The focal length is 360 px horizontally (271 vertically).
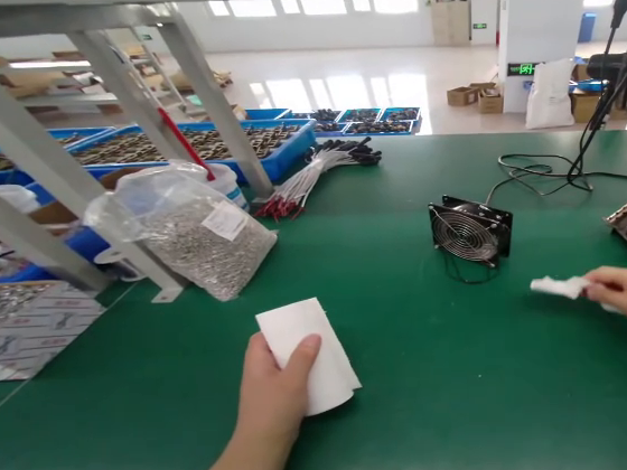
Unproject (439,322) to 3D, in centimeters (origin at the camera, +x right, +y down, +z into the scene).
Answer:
(15.3, 15.0, 44.1)

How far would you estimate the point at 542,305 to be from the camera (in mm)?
409

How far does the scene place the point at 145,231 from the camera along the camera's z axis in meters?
0.55

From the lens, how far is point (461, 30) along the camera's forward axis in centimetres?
687.4

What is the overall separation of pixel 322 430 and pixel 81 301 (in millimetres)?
411

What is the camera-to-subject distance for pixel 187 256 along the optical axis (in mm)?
574

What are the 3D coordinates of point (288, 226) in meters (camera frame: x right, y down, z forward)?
(-0.038, -0.020, 0.737)

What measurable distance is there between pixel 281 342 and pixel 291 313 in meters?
0.04

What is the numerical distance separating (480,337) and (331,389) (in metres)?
0.18

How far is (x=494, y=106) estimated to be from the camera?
125.13 inches

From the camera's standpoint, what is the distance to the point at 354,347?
453 millimetres

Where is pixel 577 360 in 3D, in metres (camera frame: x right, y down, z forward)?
(0.282, 0.193, 0.334)

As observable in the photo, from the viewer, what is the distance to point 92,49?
28.38 inches

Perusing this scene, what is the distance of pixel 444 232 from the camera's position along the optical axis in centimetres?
51.6

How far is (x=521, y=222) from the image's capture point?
608 millimetres
